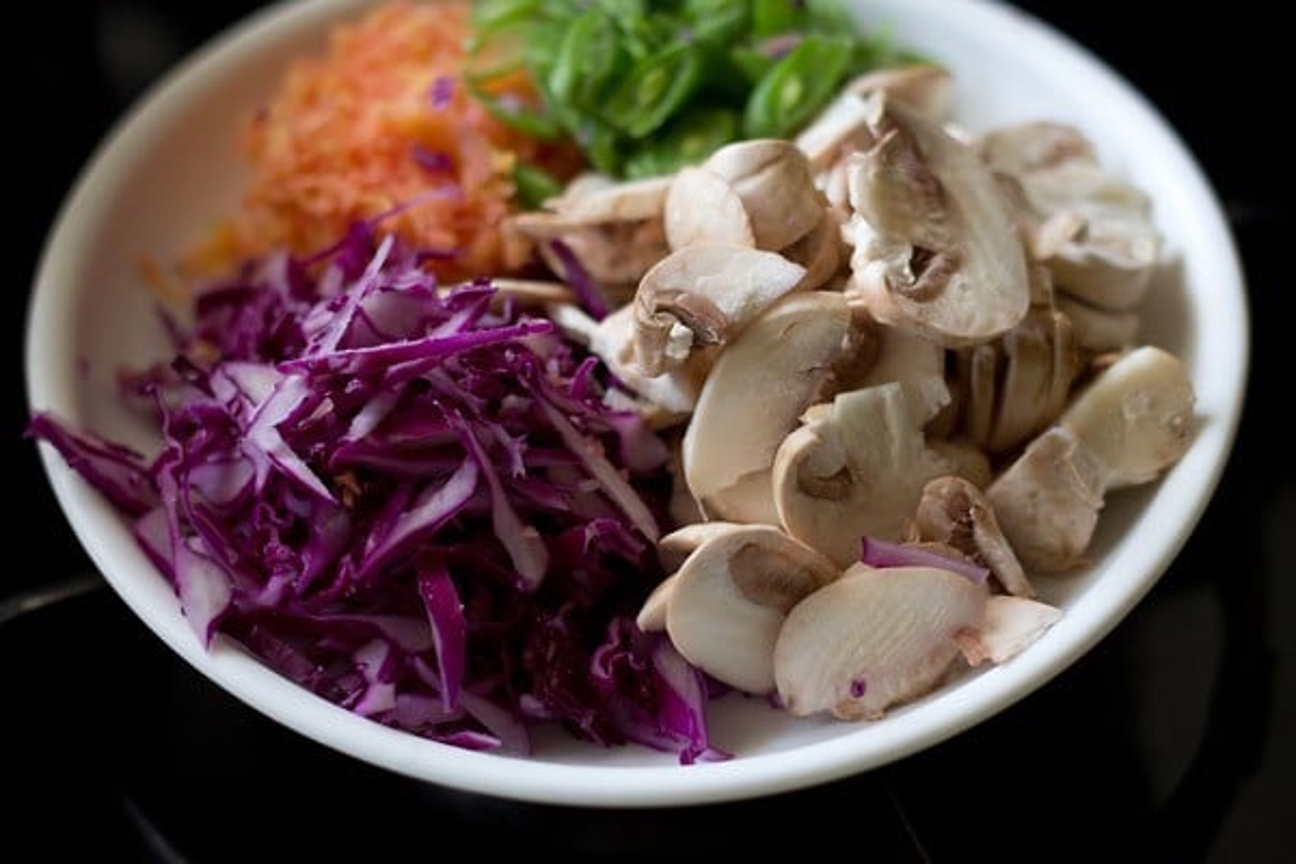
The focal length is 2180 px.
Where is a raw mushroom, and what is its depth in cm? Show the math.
Position in the image: (934, 236)
Endpoints: (882, 106), (979, 342)
Apparent span = √((979 − 882)² + (342 − 106)²) = 255 px
Actual span ≈ 4.8 cm
Depth = focal length × actual span ÷ apparent span = 2180 × 4.8 ÷ 255 = 41.0 cm
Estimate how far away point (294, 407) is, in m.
0.412
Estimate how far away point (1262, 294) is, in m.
0.520
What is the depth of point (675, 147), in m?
0.483
